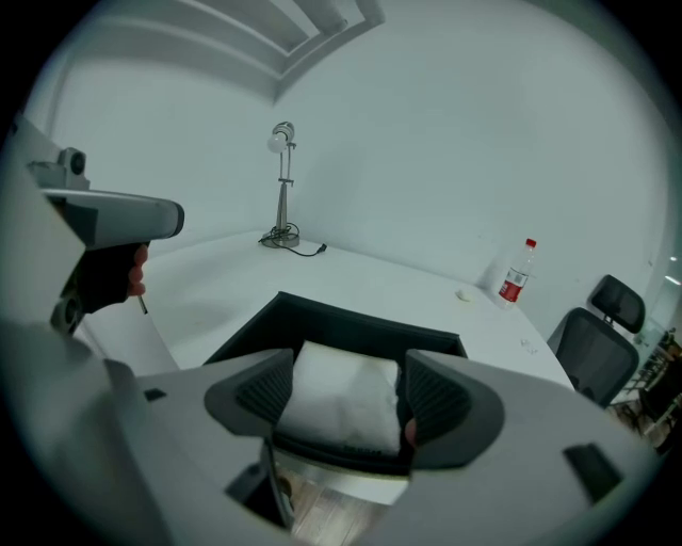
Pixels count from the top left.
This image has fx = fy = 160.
the container at (369, 318) camera distance: 0.164 meters
the spot at pixel (480, 290)/the spot at pixel (323, 318) farther from lens: the spot at pixel (480, 290)
depth to the spot at pixel (409, 311): 0.336 meters
d_depth(the spot at pixel (260, 148), the spot at pixel (411, 231)): 0.099 meters
